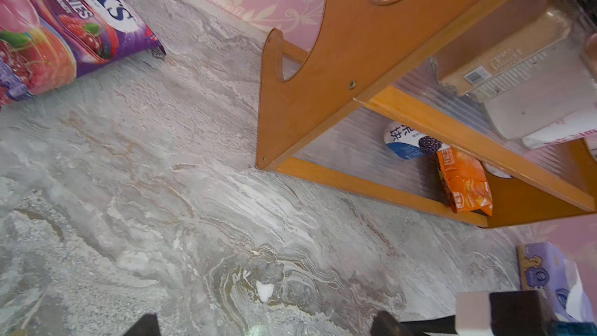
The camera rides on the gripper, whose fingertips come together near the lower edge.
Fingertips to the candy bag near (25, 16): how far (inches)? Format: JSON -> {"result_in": 11.0}
